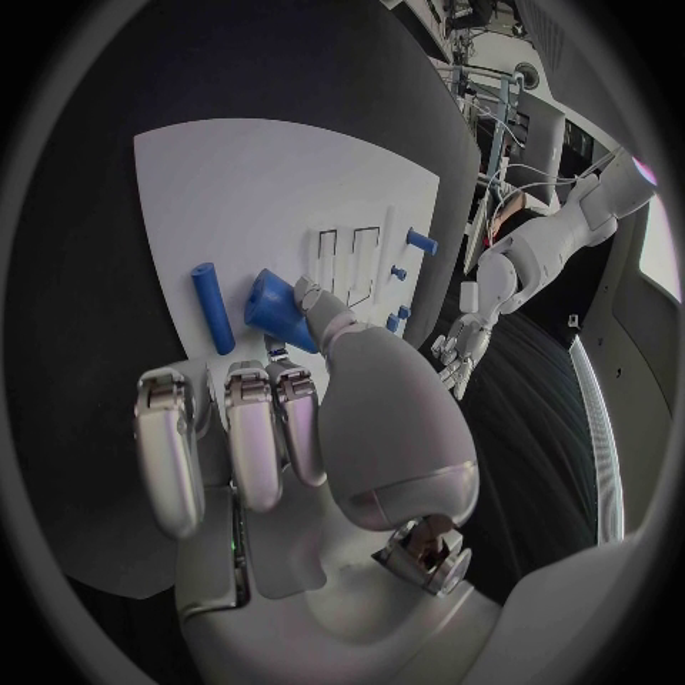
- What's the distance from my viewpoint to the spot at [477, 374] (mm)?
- Maybe 1004 mm.
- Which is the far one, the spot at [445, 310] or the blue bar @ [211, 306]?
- I think the spot at [445, 310].
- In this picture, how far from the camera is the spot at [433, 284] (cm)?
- That's 51.4 cm.
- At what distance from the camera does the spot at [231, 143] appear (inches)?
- The camera is 3.2 in from the spot at [231, 143].
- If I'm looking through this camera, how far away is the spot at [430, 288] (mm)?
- About 506 mm from the camera.
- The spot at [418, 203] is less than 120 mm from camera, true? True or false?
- false
